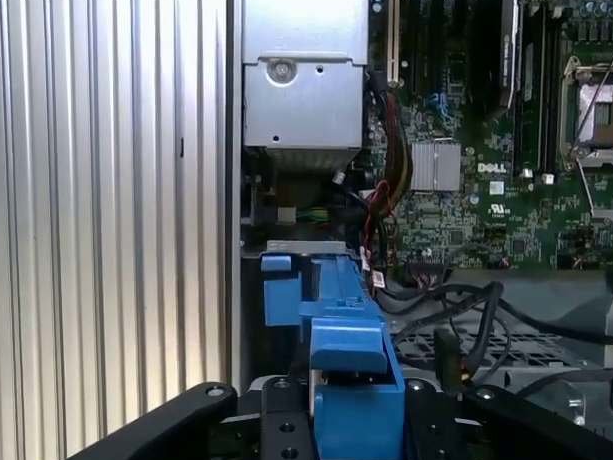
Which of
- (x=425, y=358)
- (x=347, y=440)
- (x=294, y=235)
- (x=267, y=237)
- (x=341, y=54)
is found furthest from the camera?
(x=425, y=358)

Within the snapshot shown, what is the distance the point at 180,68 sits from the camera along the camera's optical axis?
1.225 ft

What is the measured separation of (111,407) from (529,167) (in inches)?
17.44

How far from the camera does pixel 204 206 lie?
1.242ft

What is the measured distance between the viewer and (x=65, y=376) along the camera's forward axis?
1.225 ft

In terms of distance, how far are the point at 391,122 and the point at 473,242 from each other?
0.486 ft

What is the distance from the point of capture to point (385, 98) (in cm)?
28.8

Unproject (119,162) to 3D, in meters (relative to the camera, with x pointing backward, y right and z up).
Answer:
(-0.372, -0.176, 0.064)

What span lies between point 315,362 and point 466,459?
3.9 centimetres

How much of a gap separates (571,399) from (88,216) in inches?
15.93

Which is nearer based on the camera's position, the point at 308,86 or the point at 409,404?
the point at 409,404

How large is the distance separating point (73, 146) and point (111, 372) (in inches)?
8.58

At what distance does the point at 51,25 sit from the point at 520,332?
525 millimetres

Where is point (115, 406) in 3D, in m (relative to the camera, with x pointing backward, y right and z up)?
(-0.376, -0.185, -0.171)

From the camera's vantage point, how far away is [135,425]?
89 mm

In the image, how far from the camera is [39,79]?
1.206ft

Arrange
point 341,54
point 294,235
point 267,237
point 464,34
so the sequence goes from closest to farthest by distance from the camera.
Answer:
point 341,54
point 267,237
point 294,235
point 464,34

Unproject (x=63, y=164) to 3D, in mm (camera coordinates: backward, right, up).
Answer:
(-369, -228, 61)

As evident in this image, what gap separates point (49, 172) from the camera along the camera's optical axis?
370 millimetres

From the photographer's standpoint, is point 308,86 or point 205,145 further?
point 205,145

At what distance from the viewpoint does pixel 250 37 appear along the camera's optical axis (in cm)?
20.6

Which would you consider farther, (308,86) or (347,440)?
(308,86)

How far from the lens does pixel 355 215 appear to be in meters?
0.30
